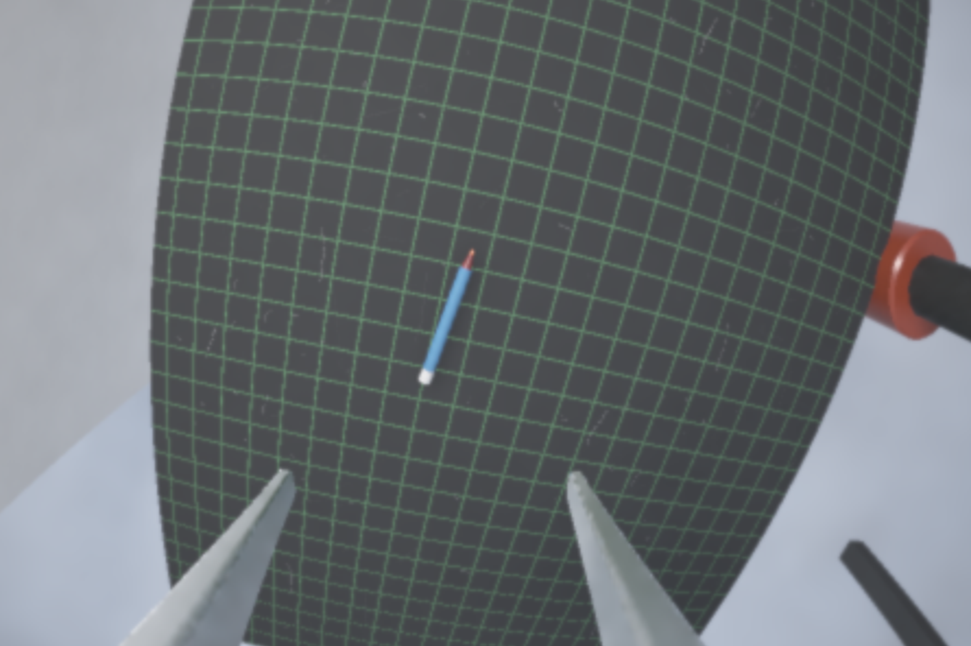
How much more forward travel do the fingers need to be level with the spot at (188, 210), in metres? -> 0.183 metres
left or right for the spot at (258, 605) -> left
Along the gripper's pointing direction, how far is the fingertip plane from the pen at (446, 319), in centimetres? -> 17.5 centimetres
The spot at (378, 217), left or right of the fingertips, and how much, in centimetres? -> left: 3.9 centimetres
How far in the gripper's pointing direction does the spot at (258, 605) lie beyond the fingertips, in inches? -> 7.2 inches
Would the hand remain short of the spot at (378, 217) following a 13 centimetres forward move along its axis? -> yes
